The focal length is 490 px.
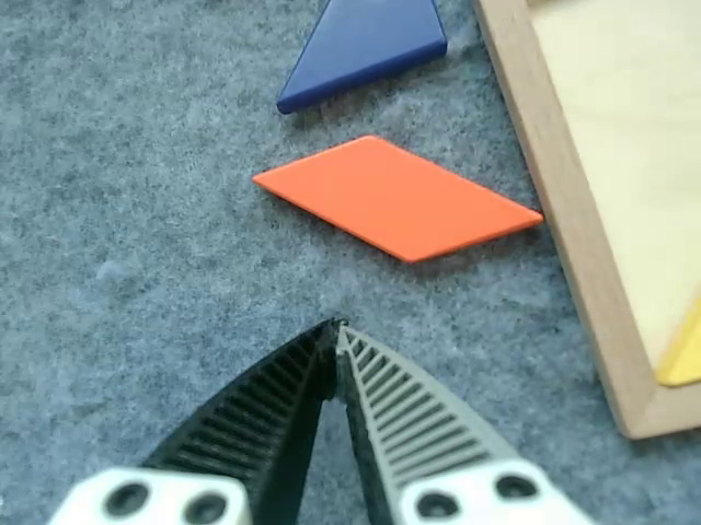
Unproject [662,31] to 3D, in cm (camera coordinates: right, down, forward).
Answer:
(7.7, -5.7, 12.2)

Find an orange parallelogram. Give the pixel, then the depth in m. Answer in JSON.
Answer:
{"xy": [397, 197], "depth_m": 0.124}

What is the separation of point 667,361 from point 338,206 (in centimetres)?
8.5

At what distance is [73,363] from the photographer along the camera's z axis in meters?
0.146

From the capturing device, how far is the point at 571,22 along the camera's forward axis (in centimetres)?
12.5

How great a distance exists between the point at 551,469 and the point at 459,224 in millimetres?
66

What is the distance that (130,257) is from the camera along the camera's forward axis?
0.473 feet

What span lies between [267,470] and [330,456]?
53 mm

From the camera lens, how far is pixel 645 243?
0.394 ft

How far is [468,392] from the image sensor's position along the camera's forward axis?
128 millimetres

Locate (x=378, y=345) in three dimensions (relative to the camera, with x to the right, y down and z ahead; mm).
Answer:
(6, 19, 114)

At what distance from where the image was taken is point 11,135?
0.505 ft

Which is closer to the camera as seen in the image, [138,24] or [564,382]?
[564,382]

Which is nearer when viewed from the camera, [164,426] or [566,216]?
[566,216]

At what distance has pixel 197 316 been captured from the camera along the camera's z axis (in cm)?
14.0

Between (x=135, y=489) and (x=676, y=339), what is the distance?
118mm

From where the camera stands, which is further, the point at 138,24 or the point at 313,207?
the point at 138,24

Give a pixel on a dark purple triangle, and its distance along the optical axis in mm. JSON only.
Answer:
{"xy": [367, 45], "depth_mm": 128}

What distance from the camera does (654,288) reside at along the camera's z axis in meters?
0.119
